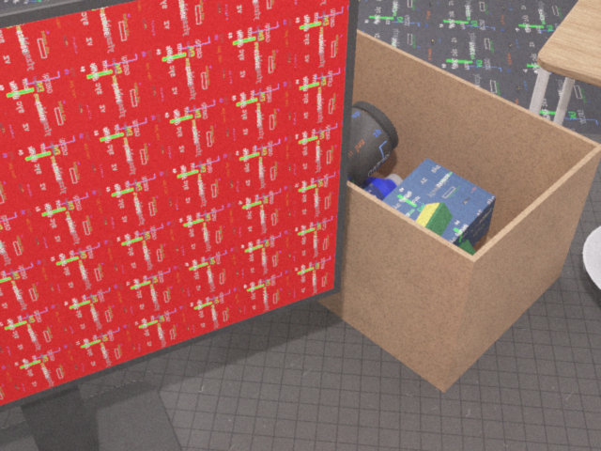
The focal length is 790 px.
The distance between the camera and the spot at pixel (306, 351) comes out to 37.9 inches.
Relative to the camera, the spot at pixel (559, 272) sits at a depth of 41.2 inches.
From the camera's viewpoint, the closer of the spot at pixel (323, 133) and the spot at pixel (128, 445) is the spot at pixel (323, 133).
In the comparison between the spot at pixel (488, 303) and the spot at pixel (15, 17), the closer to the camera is the spot at pixel (15, 17).
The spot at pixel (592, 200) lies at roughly 46.1 inches from the camera.
